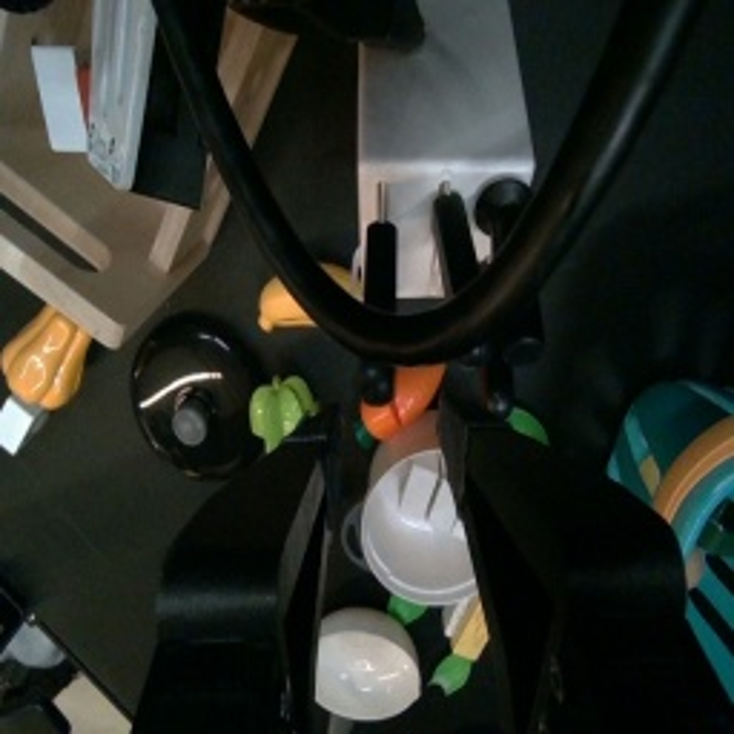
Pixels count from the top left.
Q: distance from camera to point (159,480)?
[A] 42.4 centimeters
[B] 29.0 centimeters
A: [A]
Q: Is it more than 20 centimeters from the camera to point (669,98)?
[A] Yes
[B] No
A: [A]
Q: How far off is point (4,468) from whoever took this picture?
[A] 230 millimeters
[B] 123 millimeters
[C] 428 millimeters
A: [C]
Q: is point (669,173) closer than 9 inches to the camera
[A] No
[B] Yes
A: [A]
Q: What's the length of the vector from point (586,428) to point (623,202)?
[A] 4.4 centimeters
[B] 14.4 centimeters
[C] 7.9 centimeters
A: [B]
